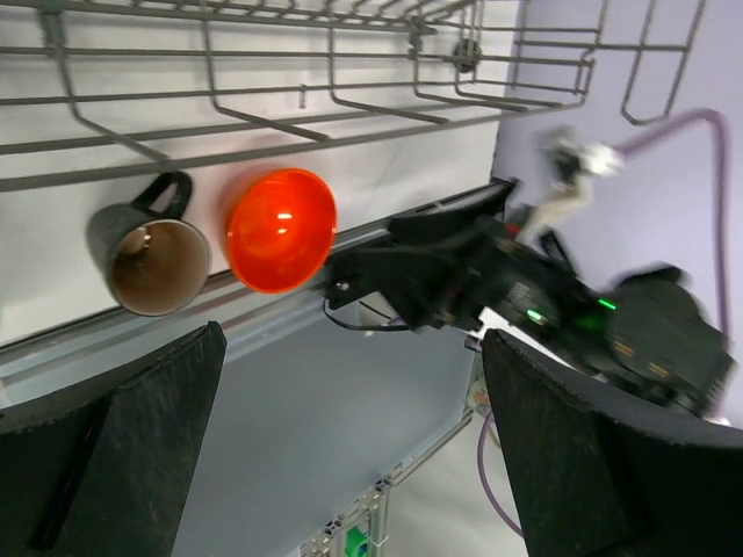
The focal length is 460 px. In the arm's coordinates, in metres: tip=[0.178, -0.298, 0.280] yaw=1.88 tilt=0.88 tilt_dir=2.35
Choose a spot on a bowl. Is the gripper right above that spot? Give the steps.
Bowl: pixel (280, 228)
Where the gripper would land: (79, 170)
Error right in the image ≈ 0.141 m
Error up in the image ≈ -0.078 m
Image right, in the arm's axes = (cos(yaw), sin(yaw)) = (cos(1.88), sin(1.88)) = (-0.304, 0.953)
Image up, in the arm's axes = (-sin(yaw), cos(yaw)) = (-0.953, -0.304)
Move = error right × image right + error up × image up = 0.141 × (-0.304, 0.953) + (-0.078) × (-0.953, -0.304) = (0.031, 0.158) m
Target = tip + move = (0.178, -0.298) + (0.031, 0.158) = (0.209, -0.140) m
Distance to move = √(0.031² + 0.158²) = 0.161 m
Lined up (within 0.02 m)? 0.161 ≥ 0.02, so no
